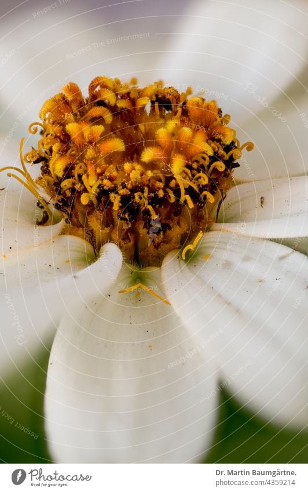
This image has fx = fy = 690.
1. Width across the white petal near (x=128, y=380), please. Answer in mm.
About 9mm.
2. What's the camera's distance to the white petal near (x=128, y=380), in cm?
About 3.5cm.
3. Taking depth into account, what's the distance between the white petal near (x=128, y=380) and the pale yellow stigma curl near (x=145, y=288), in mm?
About 5mm.
